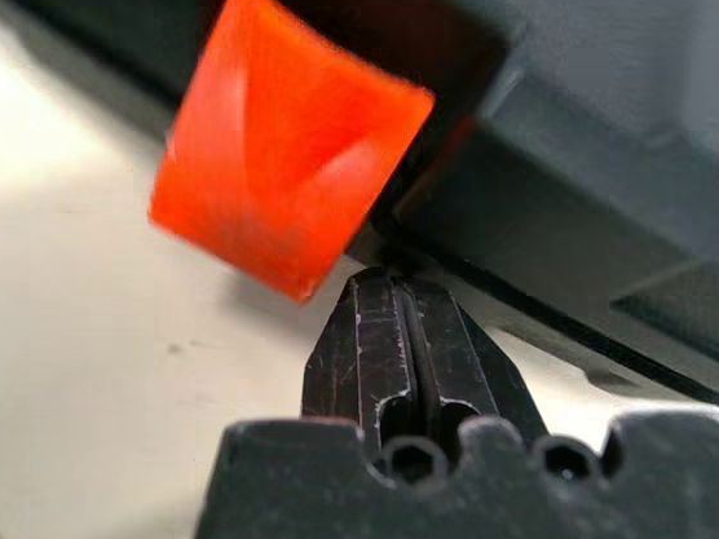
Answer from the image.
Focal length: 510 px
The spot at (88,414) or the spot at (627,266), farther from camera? spot at (88,414)
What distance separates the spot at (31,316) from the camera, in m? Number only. 0.098
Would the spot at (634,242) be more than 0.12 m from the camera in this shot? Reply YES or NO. NO
